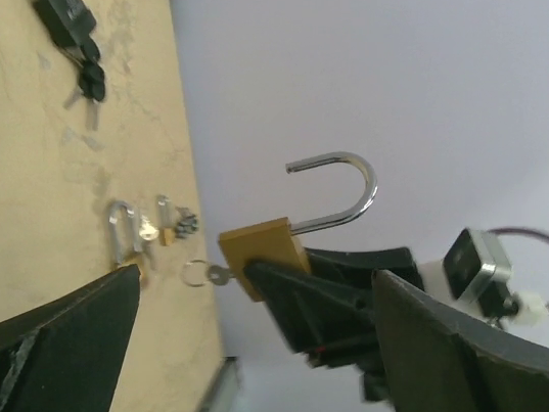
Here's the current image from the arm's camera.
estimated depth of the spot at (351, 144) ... 73.2 cm
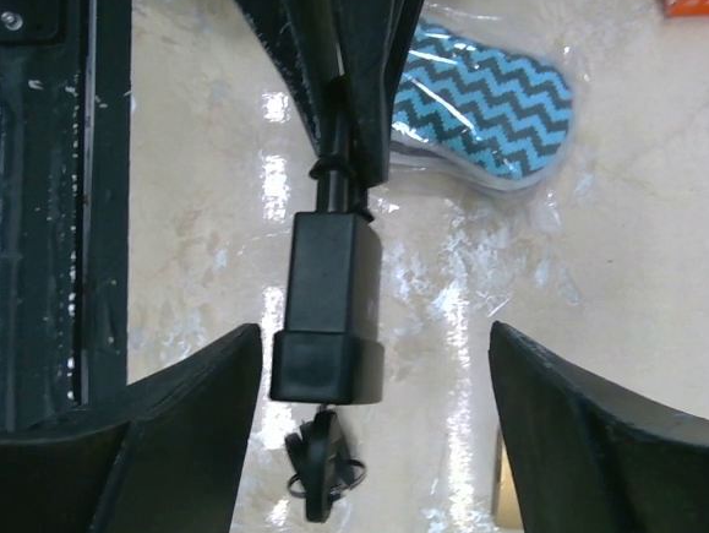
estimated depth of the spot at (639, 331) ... 33.1 cm
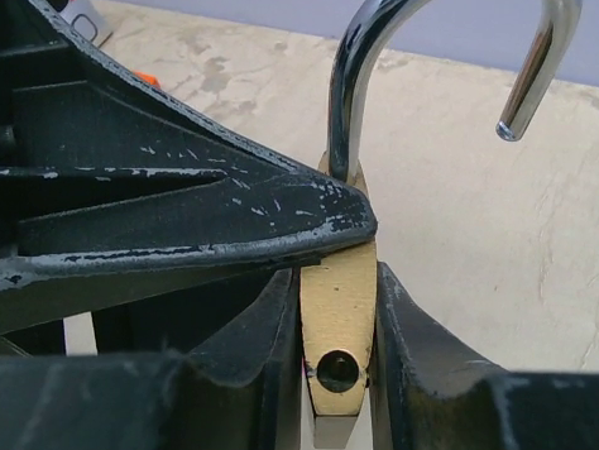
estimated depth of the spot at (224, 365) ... 7.6 cm
